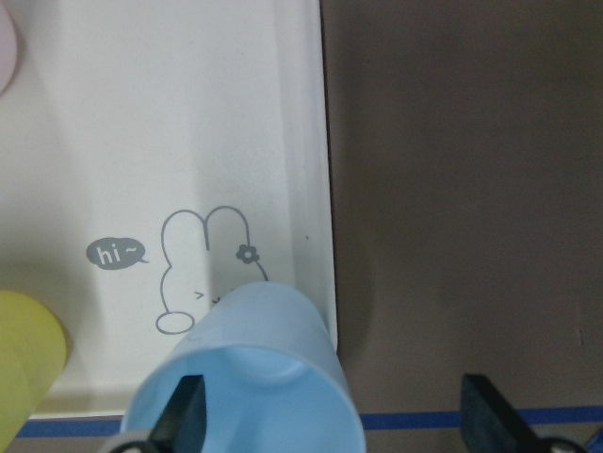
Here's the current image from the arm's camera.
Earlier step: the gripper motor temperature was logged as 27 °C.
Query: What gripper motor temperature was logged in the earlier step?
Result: 27 °C
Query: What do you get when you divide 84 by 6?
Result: Dividing 84 by 6 gives 14.
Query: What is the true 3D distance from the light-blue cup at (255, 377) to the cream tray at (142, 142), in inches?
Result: ~5 in
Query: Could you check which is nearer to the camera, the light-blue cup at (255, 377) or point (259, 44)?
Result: Point (259, 44)
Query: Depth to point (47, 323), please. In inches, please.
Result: ~8 in
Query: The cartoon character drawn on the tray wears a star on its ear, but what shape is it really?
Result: Flower
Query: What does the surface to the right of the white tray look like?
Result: It is a plain, dark brownish-grey surface.
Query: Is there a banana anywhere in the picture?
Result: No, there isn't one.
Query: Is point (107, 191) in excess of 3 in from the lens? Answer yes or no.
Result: Yes
